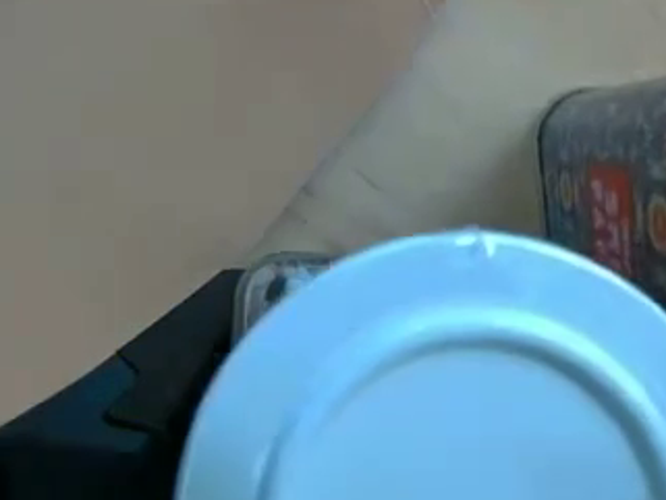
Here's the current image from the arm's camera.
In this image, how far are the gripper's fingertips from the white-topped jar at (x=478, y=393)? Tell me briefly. Measured from the fingertips, the white-topped jar at (x=478, y=393) is 56 mm away.
